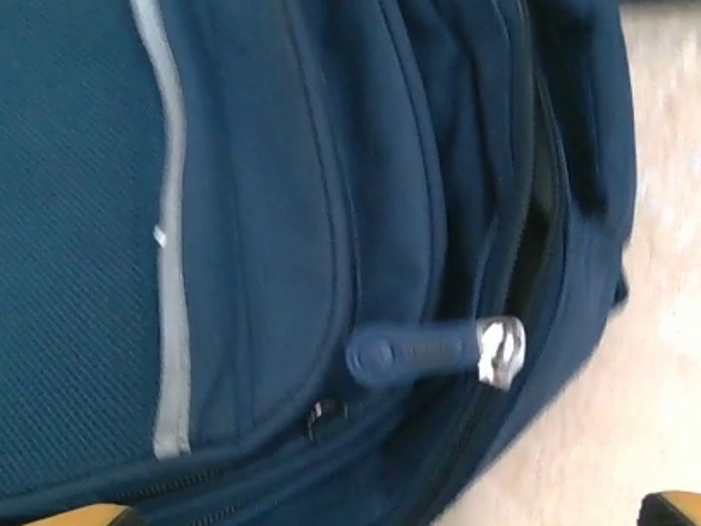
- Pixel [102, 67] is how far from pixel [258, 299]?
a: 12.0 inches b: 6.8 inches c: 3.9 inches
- c
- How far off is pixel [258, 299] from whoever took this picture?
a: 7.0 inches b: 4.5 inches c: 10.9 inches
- a
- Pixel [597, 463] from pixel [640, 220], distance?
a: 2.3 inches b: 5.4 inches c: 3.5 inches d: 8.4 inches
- c
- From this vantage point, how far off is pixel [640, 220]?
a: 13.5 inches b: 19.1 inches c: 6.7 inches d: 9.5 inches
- d
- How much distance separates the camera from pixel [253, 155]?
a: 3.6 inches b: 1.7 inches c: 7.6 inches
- c
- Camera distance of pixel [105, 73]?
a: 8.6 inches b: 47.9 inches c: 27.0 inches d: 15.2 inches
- a
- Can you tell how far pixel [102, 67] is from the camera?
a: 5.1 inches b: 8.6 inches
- b
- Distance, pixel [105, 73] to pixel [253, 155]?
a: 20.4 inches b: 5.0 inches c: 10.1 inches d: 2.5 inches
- d
